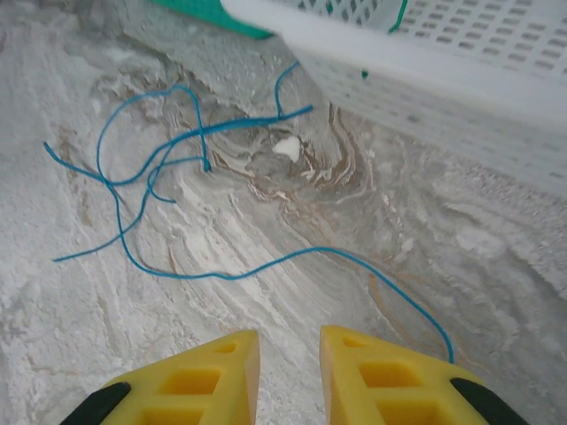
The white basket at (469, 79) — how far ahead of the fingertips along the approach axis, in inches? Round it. Approximately 2 in.
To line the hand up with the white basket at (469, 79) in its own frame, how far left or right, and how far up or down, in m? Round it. 0.06 m to the right, then 0.06 m up.
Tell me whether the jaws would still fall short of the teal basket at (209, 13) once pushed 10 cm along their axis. Yes.
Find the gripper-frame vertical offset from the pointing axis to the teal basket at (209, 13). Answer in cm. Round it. 10 cm up.
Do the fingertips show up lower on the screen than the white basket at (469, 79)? Yes.
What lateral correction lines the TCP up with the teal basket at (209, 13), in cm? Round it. 6 cm to the left.
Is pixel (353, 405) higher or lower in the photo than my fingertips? Lower.
